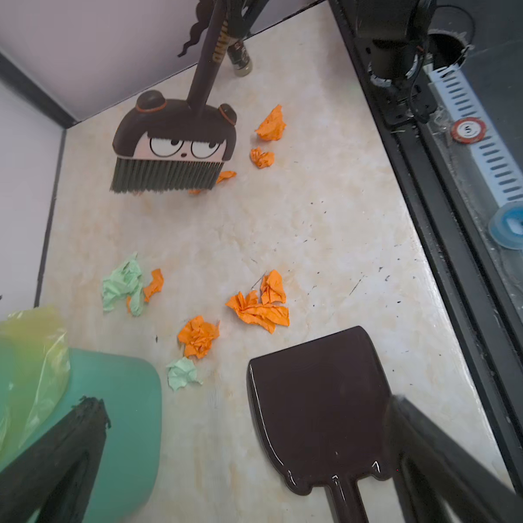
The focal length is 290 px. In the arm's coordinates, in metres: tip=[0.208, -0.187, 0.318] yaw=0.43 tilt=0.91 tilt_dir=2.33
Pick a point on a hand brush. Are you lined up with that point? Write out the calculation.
Hand brush: at (174, 144)
Going straight down, the gripper lands at: (335, 385)
Gap right in the picture ≈ -0.129 m
Gap up in the picture ≈ 0.243 m
Picture right, in the arm's axes = (cos(yaw), sin(yaw)) = (cos(0.43), sin(0.43)) = (0.909, 0.417)
Picture up, in the arm's axes = (-sin(yaw), cos(yaw)) = (-0.417, 0.909)
Move = gap right * picture right + gap up * picture up = -0.129 * (0.909, 0.417) + 0.243 * (-0.417, 0.909) = (-0.219, 0.167) m
New position = tip + move = (0.208, -0.187) + (-0.219, 0.167) = (-0.011, -0.020) m
Distance to move = sqrt((-0.219)^2 + 0.167^2) = 0.275 m
Lined up (within 0.02 m)? 0.275 >= 0.02, so no
